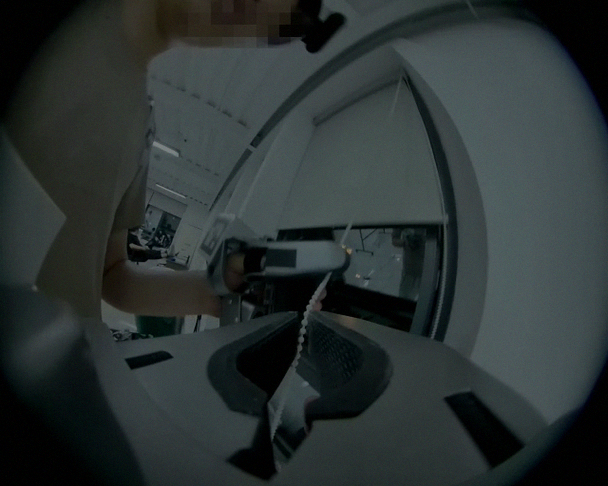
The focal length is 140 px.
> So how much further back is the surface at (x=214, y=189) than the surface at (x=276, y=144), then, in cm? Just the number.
307.7
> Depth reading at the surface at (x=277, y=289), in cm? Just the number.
15.0
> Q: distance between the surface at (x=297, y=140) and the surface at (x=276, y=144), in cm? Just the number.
19.6
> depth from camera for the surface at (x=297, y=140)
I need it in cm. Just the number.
90.5
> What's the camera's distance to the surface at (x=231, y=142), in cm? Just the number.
188.9
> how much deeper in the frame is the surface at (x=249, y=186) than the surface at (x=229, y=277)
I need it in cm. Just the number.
145.5
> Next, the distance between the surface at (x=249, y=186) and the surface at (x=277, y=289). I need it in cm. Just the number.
172.7
